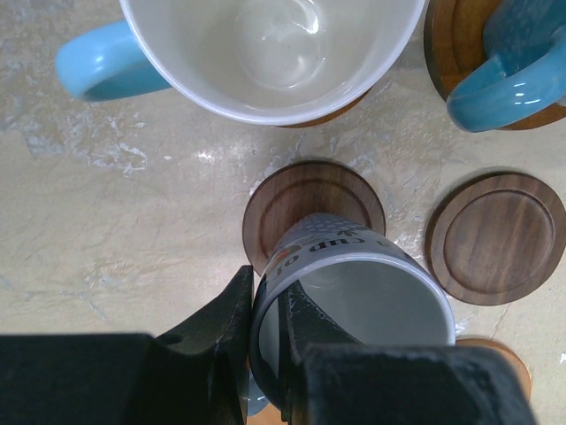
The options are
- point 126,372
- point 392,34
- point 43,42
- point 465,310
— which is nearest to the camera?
point 126,372

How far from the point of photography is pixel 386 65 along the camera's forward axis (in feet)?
0.305

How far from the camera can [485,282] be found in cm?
22.5

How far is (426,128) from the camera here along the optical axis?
206 mm

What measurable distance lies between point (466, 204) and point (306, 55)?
0.132 metres

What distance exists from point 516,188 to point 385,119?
0.092 metres

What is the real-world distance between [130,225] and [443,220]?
0.199 m

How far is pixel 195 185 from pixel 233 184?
0.078 feet

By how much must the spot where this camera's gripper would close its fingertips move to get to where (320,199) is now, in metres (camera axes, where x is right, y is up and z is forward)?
(0.028, 0.034, 0.062)

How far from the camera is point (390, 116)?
204 mm

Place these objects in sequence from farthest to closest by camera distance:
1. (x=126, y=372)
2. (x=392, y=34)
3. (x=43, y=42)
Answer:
(x=43, y=42) > (x=392, y=34) > (x=126, y=372)

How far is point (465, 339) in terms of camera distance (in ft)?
0.796

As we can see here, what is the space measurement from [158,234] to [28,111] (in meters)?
0.105

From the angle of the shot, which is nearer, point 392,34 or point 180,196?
point 392,34

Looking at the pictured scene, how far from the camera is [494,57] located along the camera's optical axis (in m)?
0.165

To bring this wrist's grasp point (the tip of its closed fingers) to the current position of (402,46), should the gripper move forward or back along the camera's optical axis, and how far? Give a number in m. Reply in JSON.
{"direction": "back", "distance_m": 0.056}

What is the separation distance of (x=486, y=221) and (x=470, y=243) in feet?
0.053

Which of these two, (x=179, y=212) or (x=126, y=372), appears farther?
(x=179, y=212)

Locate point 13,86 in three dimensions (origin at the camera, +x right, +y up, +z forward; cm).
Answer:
(-16.1, 7.6, 20.0)

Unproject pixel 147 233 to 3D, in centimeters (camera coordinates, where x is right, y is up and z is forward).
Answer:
(-9.1, -1.2, 22.3)

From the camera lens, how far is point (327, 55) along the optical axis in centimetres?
19.3

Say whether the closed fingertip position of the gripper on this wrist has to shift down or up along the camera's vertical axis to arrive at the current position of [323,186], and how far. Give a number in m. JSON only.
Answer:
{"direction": "up", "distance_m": 0.042}

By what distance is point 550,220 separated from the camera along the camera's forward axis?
214 mm

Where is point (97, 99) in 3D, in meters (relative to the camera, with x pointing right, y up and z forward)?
(-0.070, 0.042, 0.125)

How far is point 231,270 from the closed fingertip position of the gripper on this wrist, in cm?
8.7

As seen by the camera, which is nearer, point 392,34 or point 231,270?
point 392,34

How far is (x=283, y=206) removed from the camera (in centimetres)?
21.1
